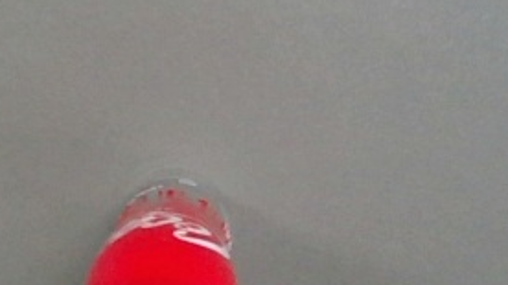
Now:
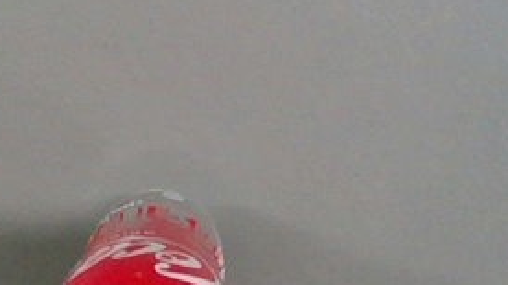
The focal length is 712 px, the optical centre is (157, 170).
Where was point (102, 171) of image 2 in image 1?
[22, 151]
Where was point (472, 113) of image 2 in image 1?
[371, 77]
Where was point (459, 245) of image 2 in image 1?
[372, 209]
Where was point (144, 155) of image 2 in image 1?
[62, 133]
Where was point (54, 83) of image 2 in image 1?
out of view
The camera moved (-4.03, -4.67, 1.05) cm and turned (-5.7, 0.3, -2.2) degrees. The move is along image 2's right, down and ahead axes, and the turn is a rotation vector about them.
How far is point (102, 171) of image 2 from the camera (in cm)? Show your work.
Match in image 1: (22, 151)
Lens distortion: small
Corrected for the turn = (22, 151) rotated by (5.7, -0.3, 2.2) degrees = (19, 74)
Parallax in y = 74 - 171 = -97 px
Pixels from centre = 74 - 170 = -96 px
Depth = (focal length * move down - pixels from centre * move ahead) / parallax = (712 * (-4.67) - (-96) * 1.05) / (-97) = (-3325.04 - (-100.8)) / (-97) = -3224.24 / (-97) = 33.2 cm
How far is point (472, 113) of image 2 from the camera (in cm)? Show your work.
Match in image 1: (371, 77)
Lens distortion: small
Corrected for the turn = (371, 77) rotated by (5.7, -0.3, 2.2) degrees = (376, 12)
Parallax in y = 12 - 113 = -101 px
Pixels from centre = 12 - 170 = -158 px
Depth = (focal length * move down - pixels from centre * move ahead) / parallax = (712 * (-4.67) - (-158) * 1.05) / (-101) = (-3325.04 - (-165.9)) / (-101) = -3159.14 / (-101) = 31.3 cm
